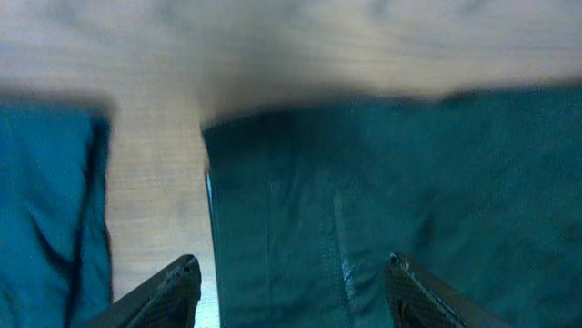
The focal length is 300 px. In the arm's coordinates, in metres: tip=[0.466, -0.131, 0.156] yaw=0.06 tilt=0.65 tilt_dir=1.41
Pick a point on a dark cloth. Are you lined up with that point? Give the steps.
Dark cloth: pixel (55, 262)
Going straight down, the gripper lands at: (260, 237)
Gap right in the picture ~ -0.139 m
Gap up in the picture ~ -0.015 m
Picture right, in the arm's axes = (cos(yaw), sin(yaw)) = (cos(0.06), sin(0.06)) = (0.998, 0.060)
Picture up, in the arm's axes = (-sin(yaw), cos(yaw)) = (-0.060, 0.998)
Move = gap right * picture right + gap up * picture up = -0.139 * (0.998, 0.060) + (-0.015) * (-0.060, 0.998) = (-0.138, -0.023) m
Goal = tip + move = (0.466, -0.131) + (-0.138, -0.023) = (0.328, -0.154) m
Distance to move = sqrt((-0.138)**2 + (-0.023)**2) = 0.140 m
Lined up (within 0.02 m)? 0.140 >= 0.02, so no
